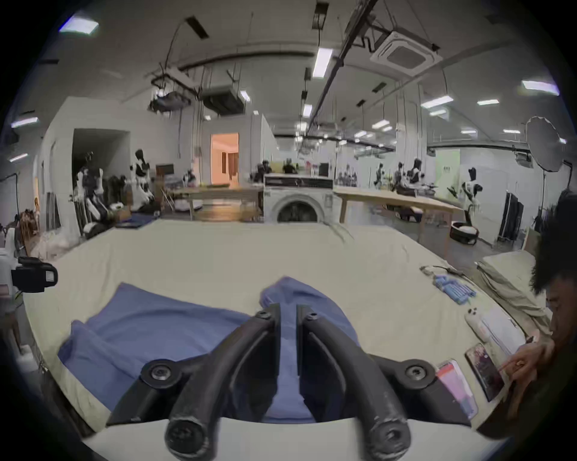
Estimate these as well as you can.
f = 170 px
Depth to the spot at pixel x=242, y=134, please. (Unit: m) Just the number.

5.45

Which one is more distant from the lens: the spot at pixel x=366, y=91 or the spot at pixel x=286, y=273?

spot at pixel x=366, y=91

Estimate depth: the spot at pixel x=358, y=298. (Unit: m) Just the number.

0.41

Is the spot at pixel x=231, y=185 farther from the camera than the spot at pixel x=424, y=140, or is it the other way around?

spot at pixel x=424, y=140

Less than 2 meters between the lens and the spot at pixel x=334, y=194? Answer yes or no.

Yes.

